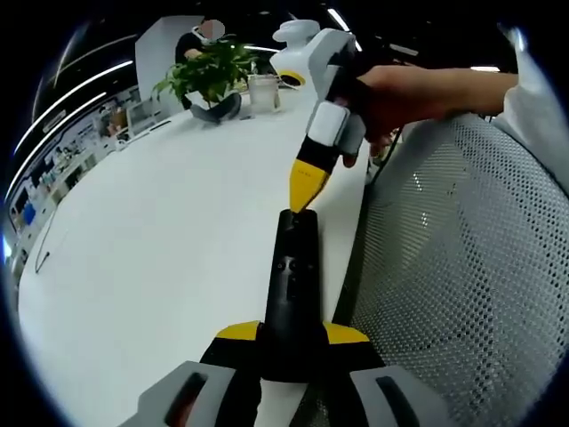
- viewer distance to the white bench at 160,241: 182 mm.
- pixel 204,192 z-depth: 241 mm.
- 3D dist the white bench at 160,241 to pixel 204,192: 94 mm.
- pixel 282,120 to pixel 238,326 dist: 515 mm.
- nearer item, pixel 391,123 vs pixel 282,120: Pixel 391,123.
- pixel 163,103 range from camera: 1737 mm.
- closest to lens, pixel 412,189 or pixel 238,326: Pixel 238,326.
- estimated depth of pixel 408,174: 152 mm.
